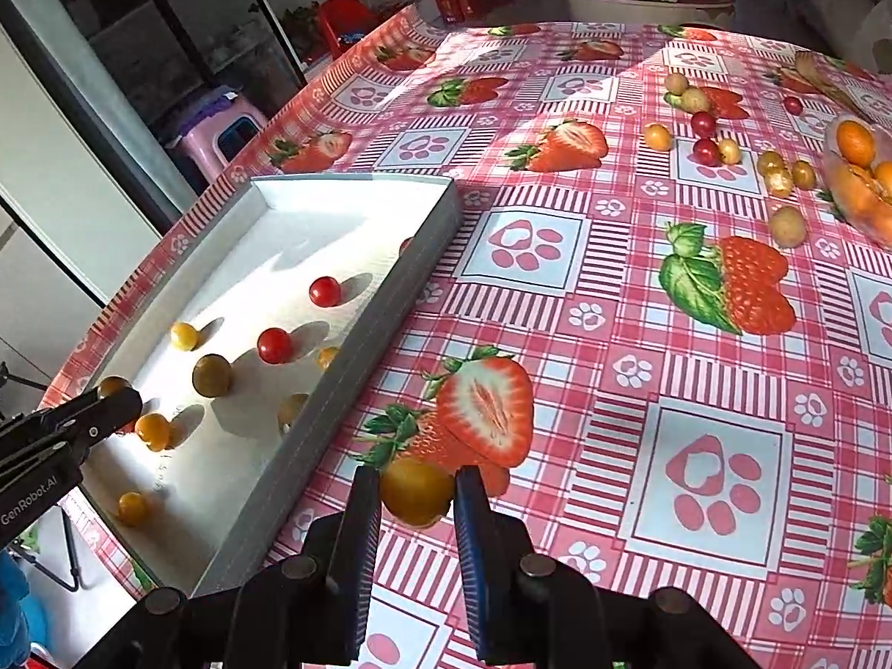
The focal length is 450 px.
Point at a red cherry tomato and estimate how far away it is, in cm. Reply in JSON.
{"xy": [272, 345], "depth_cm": 25.7}
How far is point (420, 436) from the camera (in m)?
0.218
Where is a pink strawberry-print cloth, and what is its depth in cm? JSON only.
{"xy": [725, 467], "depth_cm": 15.9}
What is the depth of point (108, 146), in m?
0.962
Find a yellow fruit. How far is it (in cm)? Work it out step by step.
Pixel: (415, 490)
Endpoints: (404, 522), (425, 461)
Size in the image = sqrt((425 - 404)^2 + (522 - 461)^2) = 65 px
Physical size: about 1.7 cm
Distance from the camera = focal length * physical size / size in the image = 450 * 1.7 / 65 = 11.8 cm
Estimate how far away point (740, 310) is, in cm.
19.3
